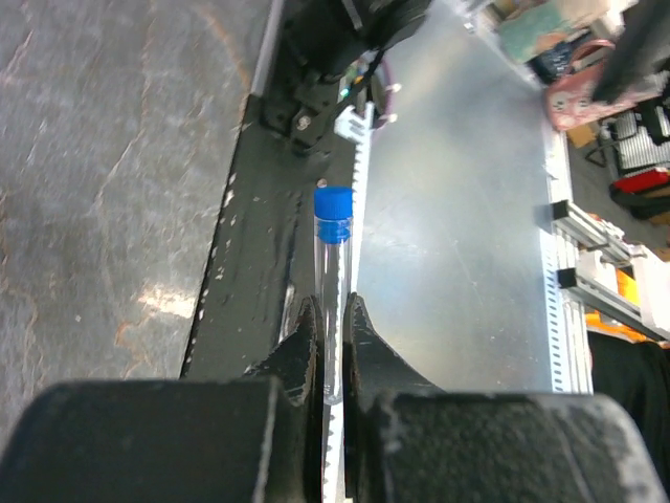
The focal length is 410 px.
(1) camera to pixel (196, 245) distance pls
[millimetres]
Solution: 278 mm
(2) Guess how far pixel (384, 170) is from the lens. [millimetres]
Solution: 416 mm
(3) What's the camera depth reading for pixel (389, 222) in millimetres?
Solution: 402 mm
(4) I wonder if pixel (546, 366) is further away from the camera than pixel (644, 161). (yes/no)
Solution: no
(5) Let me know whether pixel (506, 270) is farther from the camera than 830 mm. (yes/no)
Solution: no
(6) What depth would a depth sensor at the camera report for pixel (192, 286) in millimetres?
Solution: 270 mm
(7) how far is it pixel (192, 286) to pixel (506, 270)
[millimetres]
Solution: 394 mm
